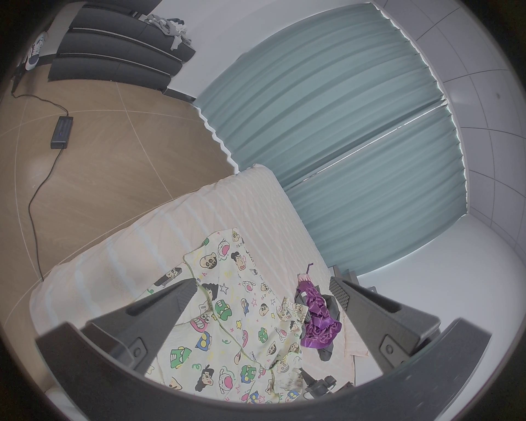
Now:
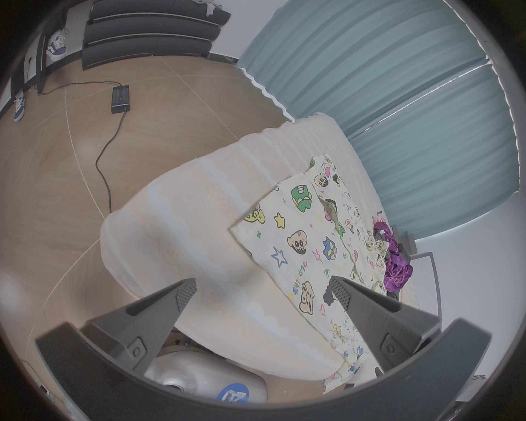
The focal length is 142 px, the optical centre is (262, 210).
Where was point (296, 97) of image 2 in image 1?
[242, 144]
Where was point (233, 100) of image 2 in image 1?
[175, 144]
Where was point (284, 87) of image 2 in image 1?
[233, 132]
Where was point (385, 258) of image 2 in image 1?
[305, 322]
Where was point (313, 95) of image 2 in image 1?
[258, 145]
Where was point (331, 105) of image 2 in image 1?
[274, 155]
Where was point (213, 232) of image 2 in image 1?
hidden
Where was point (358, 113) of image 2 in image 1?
[298, 164]
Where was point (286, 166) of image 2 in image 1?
[160, 266]
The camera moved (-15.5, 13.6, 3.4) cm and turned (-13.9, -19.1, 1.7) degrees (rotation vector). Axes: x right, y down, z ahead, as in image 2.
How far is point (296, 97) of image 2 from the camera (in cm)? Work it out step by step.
Same point in image 1: (242, 144)
Lens distortion: too large to triangulate
Depth by eye ≈ 131.4 cm
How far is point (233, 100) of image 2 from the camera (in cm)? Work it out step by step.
Same point in image 1: (175, 144)
Lens distortion: too large to triangulate
Depth by eye ≈ 96.5 cm
